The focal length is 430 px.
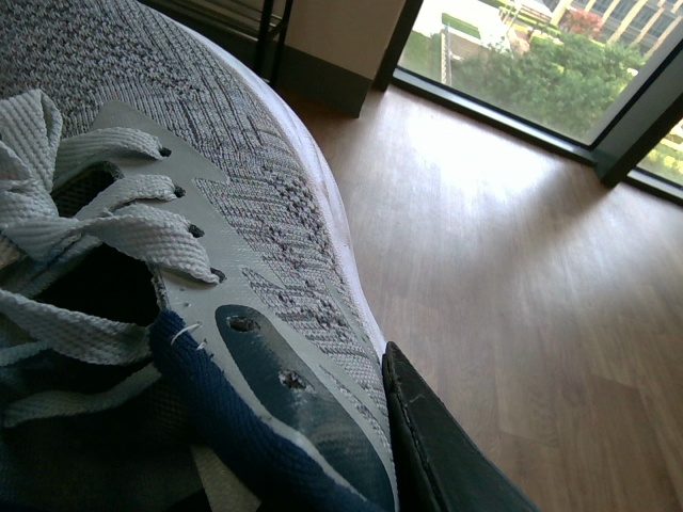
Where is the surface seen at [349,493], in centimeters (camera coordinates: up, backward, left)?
(-3.1, -5.6, -0.1)

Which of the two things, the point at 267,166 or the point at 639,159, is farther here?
the point at 639,159

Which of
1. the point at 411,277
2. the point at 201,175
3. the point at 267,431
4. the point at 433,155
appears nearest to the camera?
the point at 267,431

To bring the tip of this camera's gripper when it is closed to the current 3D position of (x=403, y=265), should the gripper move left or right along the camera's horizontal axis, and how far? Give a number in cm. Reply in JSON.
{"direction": "right", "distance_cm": 11.3}

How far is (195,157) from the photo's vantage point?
0.105m

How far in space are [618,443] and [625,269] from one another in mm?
574

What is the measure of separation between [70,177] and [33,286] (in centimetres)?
2.6

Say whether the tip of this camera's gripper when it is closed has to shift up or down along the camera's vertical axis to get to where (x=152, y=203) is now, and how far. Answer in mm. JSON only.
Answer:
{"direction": "up", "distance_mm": 34}

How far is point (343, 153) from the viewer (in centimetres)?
102.5

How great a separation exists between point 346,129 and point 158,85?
3.406 feet

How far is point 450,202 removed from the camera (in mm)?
1041

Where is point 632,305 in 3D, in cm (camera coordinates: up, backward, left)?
(-10.7, -101.4, -70.0)

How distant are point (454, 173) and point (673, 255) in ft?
2.495

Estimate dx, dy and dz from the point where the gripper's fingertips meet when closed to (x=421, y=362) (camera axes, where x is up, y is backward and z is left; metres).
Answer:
(-0.141, -0.588, -0.121)

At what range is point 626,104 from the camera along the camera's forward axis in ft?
4.492

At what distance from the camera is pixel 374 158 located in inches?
41.76

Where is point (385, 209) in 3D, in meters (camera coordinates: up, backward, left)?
(0.113, -0.929, -0.096)

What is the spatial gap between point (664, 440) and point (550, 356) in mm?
240

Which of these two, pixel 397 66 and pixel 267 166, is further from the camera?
pixel 397 66

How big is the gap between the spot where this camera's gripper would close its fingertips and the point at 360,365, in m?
0.024

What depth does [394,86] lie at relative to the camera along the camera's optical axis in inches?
54.48

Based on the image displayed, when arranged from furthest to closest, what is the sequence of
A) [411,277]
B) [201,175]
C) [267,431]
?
1. [411,277]
2. [201,175]
3. [267,431]

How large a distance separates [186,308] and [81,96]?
0.081 metres

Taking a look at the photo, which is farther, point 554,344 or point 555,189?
point 555,189

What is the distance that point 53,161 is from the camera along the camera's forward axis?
0.092 m

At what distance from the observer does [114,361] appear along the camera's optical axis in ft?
0.239

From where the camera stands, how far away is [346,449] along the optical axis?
2.47 inches
